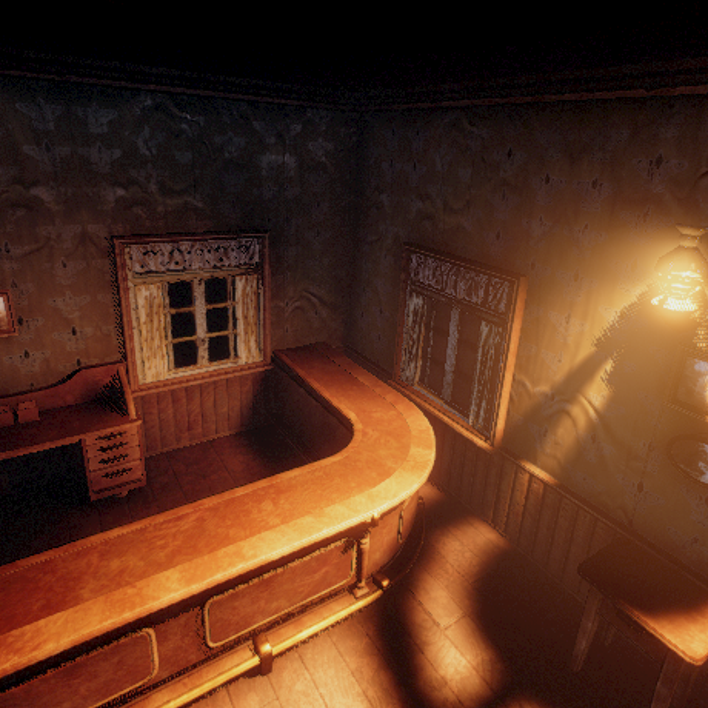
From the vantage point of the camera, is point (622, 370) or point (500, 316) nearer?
point (622, 370)

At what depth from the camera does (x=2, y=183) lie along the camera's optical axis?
4.08 metres

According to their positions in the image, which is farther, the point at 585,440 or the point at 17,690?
the point at 585,440

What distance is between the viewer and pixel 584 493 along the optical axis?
3.91 metres

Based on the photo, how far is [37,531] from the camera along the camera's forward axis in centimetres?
458

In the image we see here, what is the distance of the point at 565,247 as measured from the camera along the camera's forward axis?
11.9 feet

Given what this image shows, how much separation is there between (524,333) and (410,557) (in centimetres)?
211

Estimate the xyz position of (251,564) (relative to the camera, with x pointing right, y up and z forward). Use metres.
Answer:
(-0.61, -1.25, 3.07)

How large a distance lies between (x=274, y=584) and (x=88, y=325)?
310cm

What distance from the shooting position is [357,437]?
4367 mm

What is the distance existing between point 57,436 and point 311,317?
9.65 ft

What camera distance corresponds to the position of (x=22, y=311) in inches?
177

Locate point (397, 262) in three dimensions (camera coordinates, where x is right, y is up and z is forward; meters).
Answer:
(0.49, 1.02, 5.38)

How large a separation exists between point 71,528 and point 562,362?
4502 millimetres

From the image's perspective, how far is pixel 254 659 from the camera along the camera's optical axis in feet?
11.2

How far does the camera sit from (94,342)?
16.2 feet

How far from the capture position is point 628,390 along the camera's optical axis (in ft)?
11.2

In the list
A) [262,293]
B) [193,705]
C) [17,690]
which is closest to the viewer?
[17,690]

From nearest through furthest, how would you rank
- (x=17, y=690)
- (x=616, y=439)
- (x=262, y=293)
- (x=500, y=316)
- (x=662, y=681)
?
(x=17, y=690) → (x=662, y=681) → (x=616, y=439) → (x=500, y=316) → (x=262, y=293)

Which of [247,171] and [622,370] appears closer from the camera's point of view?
[622,370]

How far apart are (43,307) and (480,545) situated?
4568 millimetres

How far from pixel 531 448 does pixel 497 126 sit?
8.95 ft

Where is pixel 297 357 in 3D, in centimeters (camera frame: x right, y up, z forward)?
(-66, -3, 590)
